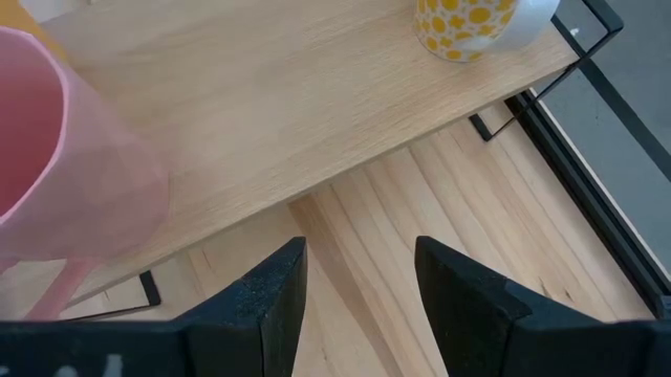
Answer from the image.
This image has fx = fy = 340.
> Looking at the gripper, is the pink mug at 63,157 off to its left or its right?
left
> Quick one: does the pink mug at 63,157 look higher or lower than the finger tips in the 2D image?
higher
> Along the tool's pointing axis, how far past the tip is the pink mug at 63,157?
~15 millimeters
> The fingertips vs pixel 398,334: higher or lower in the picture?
higher
